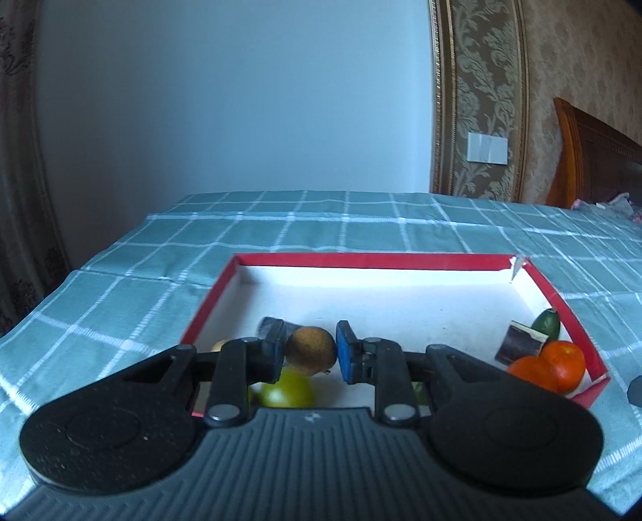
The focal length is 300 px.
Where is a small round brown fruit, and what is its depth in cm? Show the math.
Location: (311, 350)
Edge pixels: (310, 326), (310, 375)
Apparent size = 375 - 326 = 49 px
Real size ~ 2.4 cm
Depth = focal length * real size / apparent size = 300 * 2.4 / 49 = 14.7 cm
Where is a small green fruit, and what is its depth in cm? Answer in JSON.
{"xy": [547, 324], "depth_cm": 18.8}
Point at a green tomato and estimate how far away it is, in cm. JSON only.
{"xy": [287, 386], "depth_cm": 16.0}
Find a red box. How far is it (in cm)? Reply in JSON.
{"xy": [361, 259], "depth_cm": 30.1}
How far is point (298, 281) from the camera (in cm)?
30.6
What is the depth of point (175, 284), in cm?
31.7
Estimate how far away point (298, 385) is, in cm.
16.2
